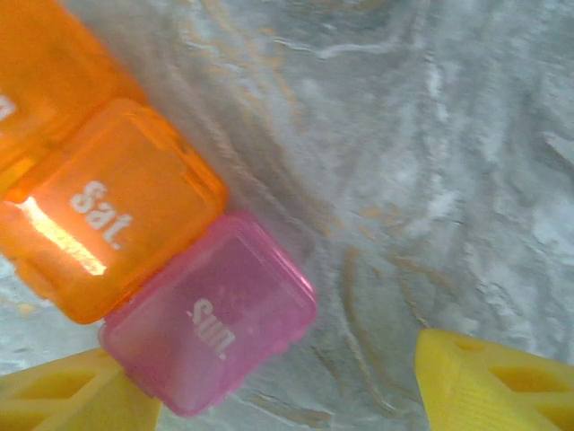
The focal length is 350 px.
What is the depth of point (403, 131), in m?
0.090
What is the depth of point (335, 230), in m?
0.092
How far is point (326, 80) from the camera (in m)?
0.087
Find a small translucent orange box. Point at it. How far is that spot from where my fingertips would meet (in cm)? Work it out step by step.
Where the fingertips would meet: pixel (292, 348), depth ~ 9.3 cm
Small translucent orange box: pixel (122, 197), depth ~ 6.4 cm
Ahead = object depth - fingertip depth = 6.4 - 9.3 = -2.9 cm
Right of the fingertips ~ -3.2 cm
Down from the fingertips ~ -3.9 cm
Total distance = sqrt(ahead**2 + right**2 + down**2) = sqrt((-2.9)**2 + (-3.2)**2 + (-3.9)**2) = 5.8 cm
